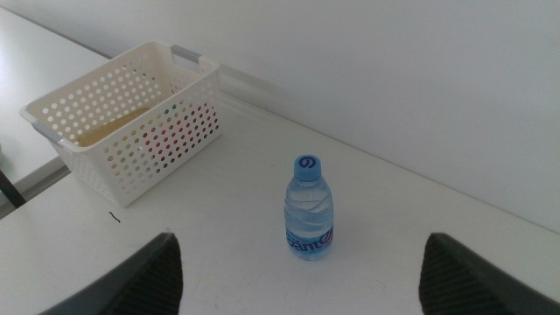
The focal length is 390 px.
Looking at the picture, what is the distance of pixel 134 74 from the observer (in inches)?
28.62

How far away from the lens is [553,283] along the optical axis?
49.9cm

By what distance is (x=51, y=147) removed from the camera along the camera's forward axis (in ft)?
2.409

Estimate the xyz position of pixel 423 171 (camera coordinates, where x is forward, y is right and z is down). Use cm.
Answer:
(63.5, 23.8, 1.9)

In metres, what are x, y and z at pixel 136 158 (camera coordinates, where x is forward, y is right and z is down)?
(0.592, -0.205, -0.001)

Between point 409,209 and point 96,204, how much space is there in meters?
0.488

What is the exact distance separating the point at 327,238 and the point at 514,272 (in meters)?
0.245

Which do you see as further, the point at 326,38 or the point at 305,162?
the point at 326,38

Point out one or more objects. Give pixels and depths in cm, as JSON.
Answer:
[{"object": "bottle", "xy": [308, 210], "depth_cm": 46.7}]

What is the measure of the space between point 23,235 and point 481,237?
666mm

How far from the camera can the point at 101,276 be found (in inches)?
21.21

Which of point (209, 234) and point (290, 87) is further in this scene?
point (290, 87)

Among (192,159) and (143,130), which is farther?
(192,159)

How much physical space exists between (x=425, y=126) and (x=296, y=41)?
0.239 meters

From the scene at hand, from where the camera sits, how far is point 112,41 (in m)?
1.023

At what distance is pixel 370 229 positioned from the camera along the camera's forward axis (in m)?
0.573

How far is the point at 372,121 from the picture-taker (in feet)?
2.087

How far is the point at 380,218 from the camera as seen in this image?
0.586 meters
